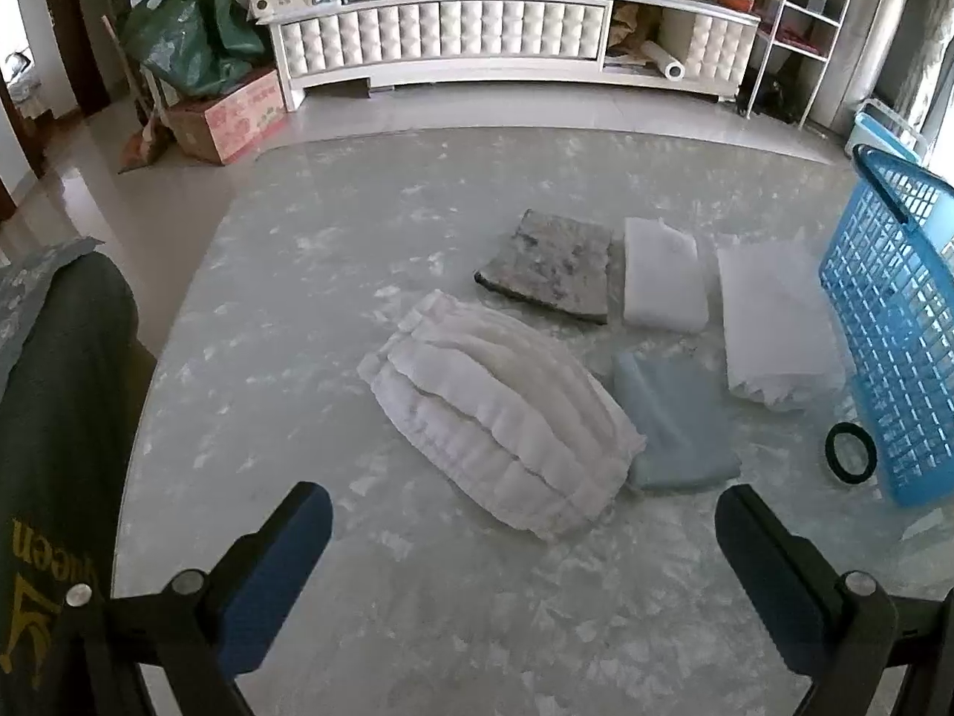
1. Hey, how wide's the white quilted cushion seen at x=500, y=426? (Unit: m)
0.098 m
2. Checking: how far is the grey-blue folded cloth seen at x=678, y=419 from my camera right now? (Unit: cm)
25.6 cm
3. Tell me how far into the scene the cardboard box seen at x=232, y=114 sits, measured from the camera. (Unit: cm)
104.1 cm
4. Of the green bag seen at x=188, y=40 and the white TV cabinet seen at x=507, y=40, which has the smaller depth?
The green bag
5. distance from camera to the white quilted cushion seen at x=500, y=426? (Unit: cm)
23.1 cm
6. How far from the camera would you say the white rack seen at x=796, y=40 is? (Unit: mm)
1194 mm
